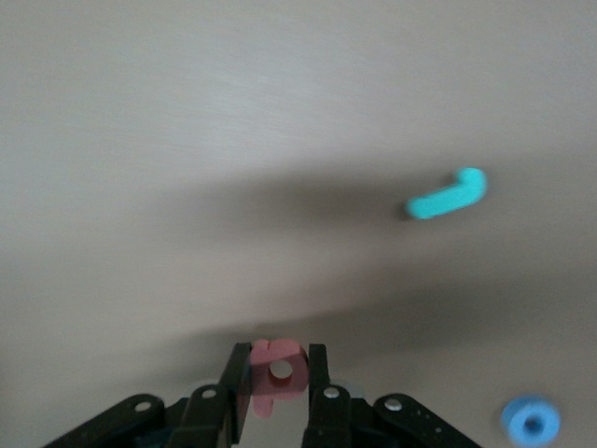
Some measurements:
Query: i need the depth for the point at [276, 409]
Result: ~194 mm
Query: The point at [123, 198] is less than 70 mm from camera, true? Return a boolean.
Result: false
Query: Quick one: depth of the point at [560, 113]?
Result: ~161 mm
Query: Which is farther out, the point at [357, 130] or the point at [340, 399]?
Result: the point at [357, 130]
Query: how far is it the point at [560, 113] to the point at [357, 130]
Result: ~91 mm
